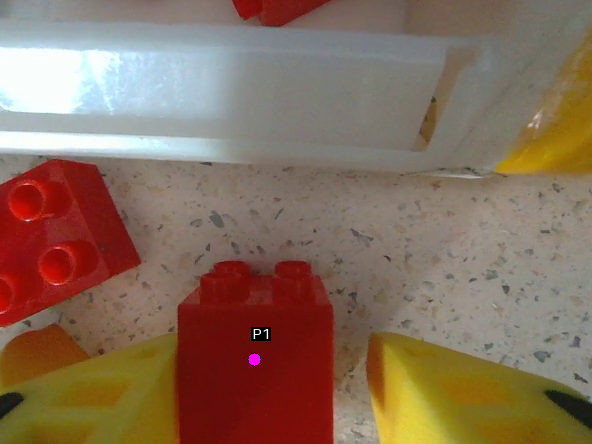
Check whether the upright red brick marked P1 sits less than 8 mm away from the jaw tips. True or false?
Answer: false
